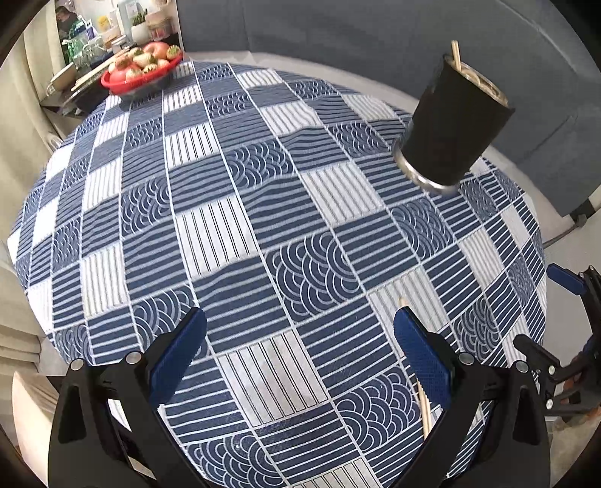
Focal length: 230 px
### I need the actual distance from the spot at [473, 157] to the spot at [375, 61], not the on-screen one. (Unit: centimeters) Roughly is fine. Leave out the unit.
29

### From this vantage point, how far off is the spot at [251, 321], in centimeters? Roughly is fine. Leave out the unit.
19

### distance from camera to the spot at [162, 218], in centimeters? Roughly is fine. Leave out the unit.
22

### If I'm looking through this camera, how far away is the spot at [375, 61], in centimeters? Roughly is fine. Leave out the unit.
34

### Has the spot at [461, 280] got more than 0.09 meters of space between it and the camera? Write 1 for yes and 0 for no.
1

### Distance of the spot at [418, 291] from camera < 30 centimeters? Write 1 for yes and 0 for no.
1

